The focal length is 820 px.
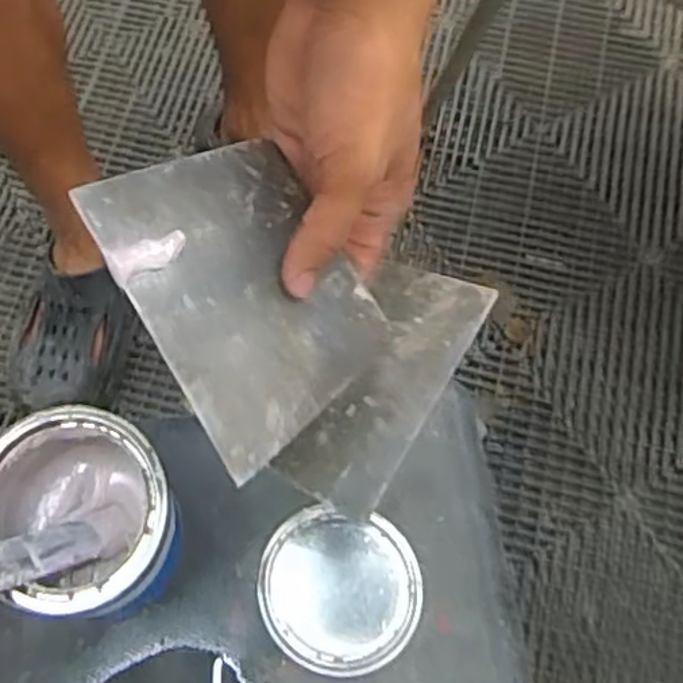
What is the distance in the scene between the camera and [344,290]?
0.382 metres

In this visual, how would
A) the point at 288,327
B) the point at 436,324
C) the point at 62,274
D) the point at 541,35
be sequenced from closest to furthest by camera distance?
the point at 288,327
the point at 436,324
the point at 62,274
the point at 541,35

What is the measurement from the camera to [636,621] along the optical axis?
0.839m

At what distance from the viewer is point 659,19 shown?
109.8 cm

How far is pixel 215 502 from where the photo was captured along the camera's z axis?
1.786 ft

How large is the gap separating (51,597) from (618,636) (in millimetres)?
604

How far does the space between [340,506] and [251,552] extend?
4.32 inches

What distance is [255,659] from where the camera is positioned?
510 millimetres

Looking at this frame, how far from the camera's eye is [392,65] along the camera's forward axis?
328mm

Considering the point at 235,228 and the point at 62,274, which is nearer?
the point at 235,228

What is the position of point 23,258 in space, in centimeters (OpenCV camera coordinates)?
(-37.6, -9.8, 92.9)

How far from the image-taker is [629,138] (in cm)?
105.6

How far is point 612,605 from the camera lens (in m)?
0.844

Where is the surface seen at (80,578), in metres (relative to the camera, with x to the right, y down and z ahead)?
(-0.147, 0.133, 0.453)

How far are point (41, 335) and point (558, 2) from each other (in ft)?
2.603

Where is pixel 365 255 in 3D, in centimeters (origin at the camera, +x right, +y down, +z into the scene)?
(1.0, -4.1, 38.6)

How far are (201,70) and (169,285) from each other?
774 millimetres

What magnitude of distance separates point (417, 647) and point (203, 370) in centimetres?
25.6

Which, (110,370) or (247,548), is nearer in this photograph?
(247,548)

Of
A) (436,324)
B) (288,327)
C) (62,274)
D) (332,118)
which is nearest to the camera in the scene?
(332,118)

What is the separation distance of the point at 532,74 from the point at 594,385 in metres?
0.408

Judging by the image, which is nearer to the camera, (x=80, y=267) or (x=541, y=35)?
(x=80, y=267)

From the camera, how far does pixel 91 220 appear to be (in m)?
0.351
